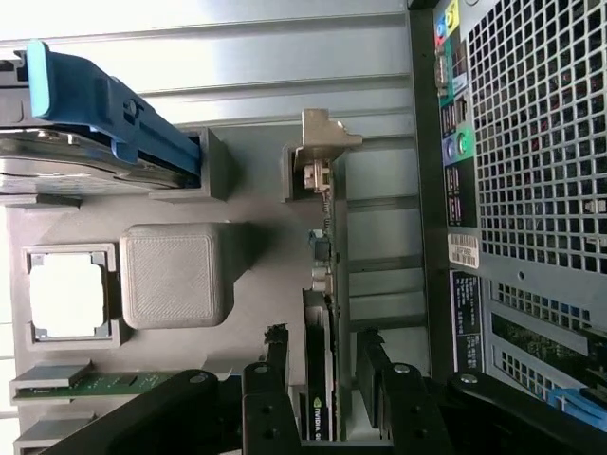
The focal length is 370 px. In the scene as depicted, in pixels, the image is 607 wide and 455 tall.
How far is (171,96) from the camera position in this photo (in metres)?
0.242

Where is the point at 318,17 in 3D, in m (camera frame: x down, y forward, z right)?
(-0.139, 0.240, 0.010)

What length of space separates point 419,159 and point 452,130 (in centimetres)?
2.5

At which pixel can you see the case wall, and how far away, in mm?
(532, 142), 145 mm

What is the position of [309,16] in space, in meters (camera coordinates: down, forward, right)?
(-0.140, 0.240, 0.005)

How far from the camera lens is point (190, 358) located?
242mm

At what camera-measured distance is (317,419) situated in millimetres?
169

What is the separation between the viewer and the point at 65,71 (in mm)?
83

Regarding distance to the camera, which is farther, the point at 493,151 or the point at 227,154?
the point at 227,154

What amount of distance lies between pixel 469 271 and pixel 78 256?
228 millimetres

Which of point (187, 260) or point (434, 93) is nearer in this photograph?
point (187, 260)

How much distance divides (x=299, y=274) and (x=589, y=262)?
156mm

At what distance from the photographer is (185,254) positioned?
0.100 metres

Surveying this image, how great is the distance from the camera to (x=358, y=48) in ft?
0.791

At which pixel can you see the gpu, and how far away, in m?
(321, 276), 0.171 m

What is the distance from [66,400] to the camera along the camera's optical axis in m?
0.215

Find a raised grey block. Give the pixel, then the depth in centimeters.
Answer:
(174, 276), 10.0 centimeters

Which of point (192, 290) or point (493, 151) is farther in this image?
point (493, 151)

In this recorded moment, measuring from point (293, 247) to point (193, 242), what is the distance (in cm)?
14.4

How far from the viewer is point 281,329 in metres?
0.151
